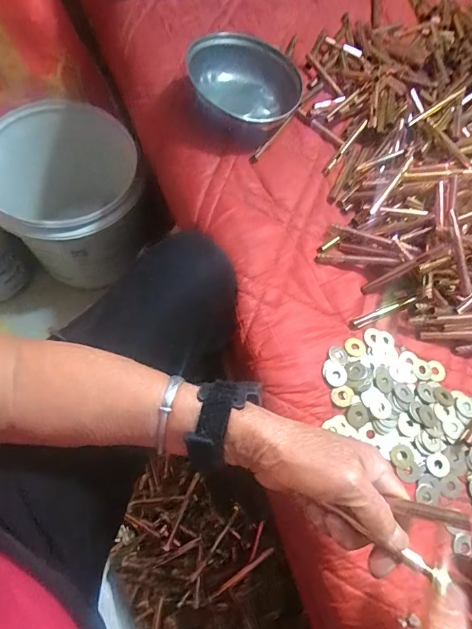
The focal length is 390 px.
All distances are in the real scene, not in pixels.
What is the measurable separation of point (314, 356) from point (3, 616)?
303 mm

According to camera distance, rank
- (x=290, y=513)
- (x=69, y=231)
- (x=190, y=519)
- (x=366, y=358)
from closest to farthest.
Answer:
(x=290, y=513) → (x=366, y=358) → (x=190, y=519) → (x=69, y=231)

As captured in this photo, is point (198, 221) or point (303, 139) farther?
point (303, 139)

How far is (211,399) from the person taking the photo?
0.927 feet

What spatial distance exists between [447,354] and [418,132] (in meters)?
0.267

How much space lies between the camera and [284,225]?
44.7 cm

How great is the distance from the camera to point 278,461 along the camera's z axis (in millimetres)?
261

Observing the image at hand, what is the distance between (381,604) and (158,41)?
67.7cm

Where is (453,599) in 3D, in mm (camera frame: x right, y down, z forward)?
(127, 167, 227)

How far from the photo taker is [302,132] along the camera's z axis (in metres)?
0.491

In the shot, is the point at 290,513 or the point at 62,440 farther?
the point at 290,513

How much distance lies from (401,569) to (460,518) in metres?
0.121

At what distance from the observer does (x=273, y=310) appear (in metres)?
0.402

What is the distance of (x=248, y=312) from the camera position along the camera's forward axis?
39.9 cm

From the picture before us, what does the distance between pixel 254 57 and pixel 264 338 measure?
0.363 meters

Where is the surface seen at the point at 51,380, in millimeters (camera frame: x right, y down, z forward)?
(-133, 47, 278)

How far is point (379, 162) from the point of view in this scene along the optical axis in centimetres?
46.4

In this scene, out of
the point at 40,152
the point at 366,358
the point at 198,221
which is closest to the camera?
the point at 366,358

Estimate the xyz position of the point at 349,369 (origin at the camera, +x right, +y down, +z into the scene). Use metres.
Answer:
(0.114, 0.055, 0.388)

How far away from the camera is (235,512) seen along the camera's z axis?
546 mm

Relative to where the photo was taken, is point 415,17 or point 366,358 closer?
point 366,358

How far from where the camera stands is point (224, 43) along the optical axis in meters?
0.468

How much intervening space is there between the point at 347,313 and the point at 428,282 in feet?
0.276
